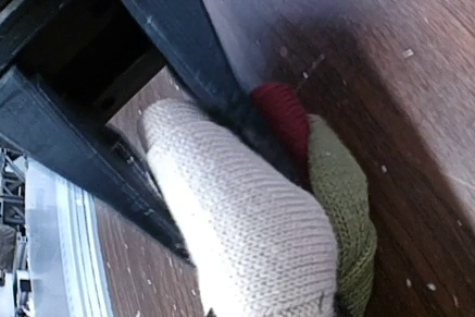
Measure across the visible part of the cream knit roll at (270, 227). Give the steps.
Real size: about 3.1 cm
Opposite edges: (192, 258), (321, 208)
Size in pixels = sqrt((321 - 192)^2 + (258 - 208)^2) = 138 px
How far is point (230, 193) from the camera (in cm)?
7.6
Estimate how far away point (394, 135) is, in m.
0.10
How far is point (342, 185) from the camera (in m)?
0.10
